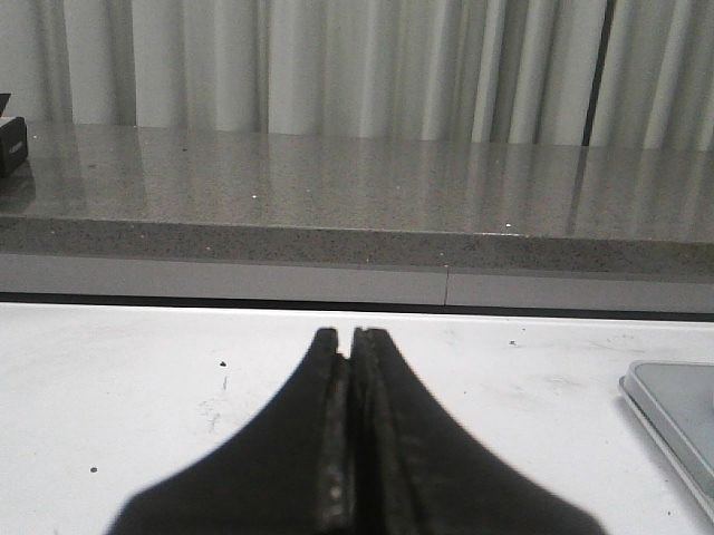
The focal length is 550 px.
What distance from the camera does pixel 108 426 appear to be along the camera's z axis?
40.4 centimetres

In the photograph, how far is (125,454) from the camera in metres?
0.377

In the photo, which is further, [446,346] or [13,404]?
[446,346]

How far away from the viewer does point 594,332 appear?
57.6 centimetres

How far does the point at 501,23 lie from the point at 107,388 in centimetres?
98.9

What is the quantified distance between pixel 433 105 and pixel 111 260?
0.766 metres

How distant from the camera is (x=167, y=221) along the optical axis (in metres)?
0.565

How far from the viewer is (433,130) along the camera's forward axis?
1.161 m

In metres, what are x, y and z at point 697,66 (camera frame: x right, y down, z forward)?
(0.713, -0.370, 1.156)

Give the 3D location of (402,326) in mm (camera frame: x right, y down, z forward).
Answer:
(46, 87, 573)

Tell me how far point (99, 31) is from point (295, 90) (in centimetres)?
38.2

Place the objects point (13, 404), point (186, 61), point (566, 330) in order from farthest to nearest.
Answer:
point (186, 61) → point (566, 330) → point (13, 404)

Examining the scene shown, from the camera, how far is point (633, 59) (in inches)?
45.01

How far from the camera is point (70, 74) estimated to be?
3.534 feet

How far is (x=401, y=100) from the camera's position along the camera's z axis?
3.856 ft

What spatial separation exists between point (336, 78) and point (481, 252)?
0.706 metres

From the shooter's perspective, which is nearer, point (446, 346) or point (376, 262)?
point (446, 346)

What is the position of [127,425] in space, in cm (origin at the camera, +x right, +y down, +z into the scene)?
(-16.9, 13.4, 40.5)

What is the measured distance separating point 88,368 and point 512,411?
358 mm

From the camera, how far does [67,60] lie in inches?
42.74

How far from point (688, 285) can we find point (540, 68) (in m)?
0.674

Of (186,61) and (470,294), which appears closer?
(470,294)

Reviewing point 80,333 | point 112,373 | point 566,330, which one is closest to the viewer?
point 112,373
